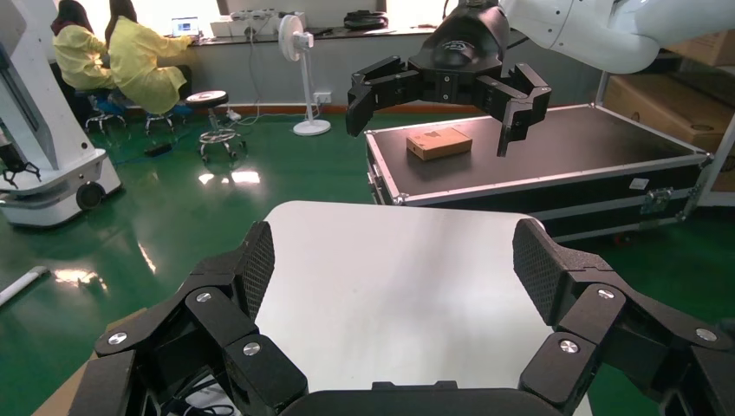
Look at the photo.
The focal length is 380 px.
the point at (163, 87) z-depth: 3.29 metres
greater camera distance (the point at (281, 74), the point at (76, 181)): the point at (281, 74)
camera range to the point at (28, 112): 2.02 metres
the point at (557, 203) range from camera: 1.49 metres
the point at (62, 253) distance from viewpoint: 1.92 metres
